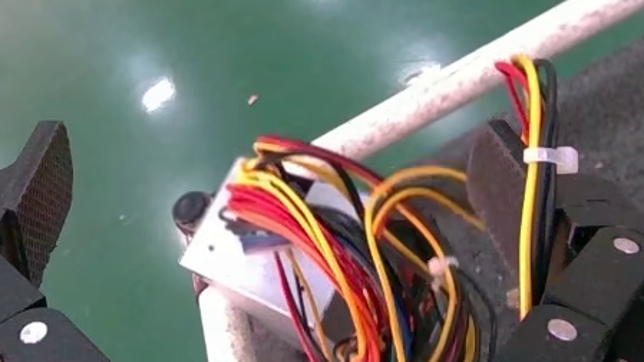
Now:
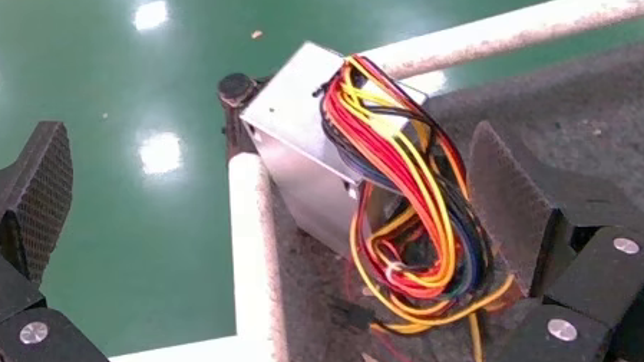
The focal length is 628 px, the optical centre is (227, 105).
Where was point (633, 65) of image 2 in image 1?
[619, 78]
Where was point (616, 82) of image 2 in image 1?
[606, 102]
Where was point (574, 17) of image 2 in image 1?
[536, 48]
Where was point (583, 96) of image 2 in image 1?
[574, 126]
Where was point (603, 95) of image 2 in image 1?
[595, 120]
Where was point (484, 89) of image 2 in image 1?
[466, 140]
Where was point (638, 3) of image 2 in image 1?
[600, 15]
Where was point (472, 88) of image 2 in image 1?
[454, 140]
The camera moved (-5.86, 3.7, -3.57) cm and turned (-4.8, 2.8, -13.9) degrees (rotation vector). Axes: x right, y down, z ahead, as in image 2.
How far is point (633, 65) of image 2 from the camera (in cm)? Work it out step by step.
Same point in image 1: (619, 78)
Lens distortion: small
With the camera's turn undone = (619, 78) rotated by (4.8, -2.8, 13.9) degrees = (580, 116)
Shift in x = 580 - 633 = -53 px
Pixels from centre = 580 - 227 = 353 px
Depth = (focal length · move right - pixels from centre · move ahead) / shift = (628 · (-5.86) - 353 · (-3.57)) / (-53) = (-3680.08 - (-1260.21)) / (-53) = -2419.87 / (-53) = 45.7 cm
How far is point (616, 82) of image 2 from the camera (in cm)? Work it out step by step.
Same point in image 1: (606, 102)
Lens distortion: small
With the camera's turn undone = (606, 102) rotated by (4.8, -2.8, 13.9) degrees = (561, 136)
Shift in x = 561 - 616 = -55 px
Pixels from centre = 561 - 227 = 334 px
Depth = (focal length · move right - pixels from centre · move ahead) / shift = (628 · (-5.86) - 334 · (-3.57)) / (-55) = (-3680.08 - (-1192.38)) / (-55) = -2487.7 / (-55) = 45.2 cm
